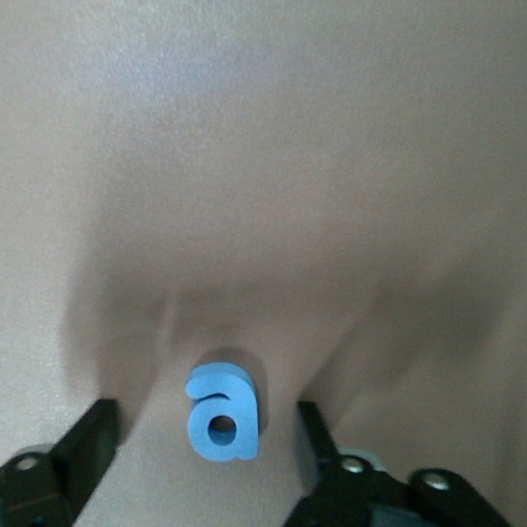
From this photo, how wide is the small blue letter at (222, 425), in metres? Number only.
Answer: 0.022
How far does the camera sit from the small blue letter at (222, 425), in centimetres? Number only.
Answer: 14.6
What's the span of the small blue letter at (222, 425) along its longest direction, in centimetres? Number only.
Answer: 3.3
